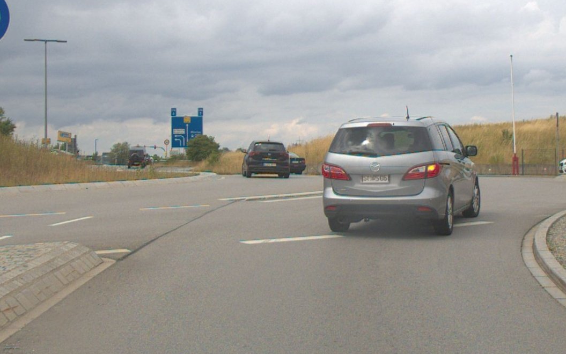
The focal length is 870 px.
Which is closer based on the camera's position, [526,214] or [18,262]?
[18,262]

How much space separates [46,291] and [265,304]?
6.55 feet

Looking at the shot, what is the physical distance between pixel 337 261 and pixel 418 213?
2.03 meters

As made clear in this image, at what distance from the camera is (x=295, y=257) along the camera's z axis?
32.6ft

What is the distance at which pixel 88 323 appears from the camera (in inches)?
267

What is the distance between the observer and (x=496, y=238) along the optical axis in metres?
11.3

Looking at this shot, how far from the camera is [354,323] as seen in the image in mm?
6735

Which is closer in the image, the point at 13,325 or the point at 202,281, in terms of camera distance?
the point at 13,325

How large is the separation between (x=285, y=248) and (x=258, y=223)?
2.61 meters

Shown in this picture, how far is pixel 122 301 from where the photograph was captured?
749 cm

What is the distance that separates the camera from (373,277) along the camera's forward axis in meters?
8.73

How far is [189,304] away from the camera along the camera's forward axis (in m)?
7.45

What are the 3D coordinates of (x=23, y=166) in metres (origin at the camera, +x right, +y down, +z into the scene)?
(-9.13, -0.36, 30.56)

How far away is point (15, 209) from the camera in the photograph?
1715 centimetres

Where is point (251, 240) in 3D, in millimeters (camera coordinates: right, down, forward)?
(-411, 782, 11346)

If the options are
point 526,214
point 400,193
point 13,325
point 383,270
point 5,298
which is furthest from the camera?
point 526,214

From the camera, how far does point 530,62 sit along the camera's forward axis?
10734 millimetres

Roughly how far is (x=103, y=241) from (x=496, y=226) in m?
5.73

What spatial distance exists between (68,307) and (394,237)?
538cm

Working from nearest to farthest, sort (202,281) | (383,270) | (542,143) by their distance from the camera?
(202,281)
(383,270)
(542,143)

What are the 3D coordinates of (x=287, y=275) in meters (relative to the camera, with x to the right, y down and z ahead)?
(0.04, 0.94, 8.75)

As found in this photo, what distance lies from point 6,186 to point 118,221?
1048 cm
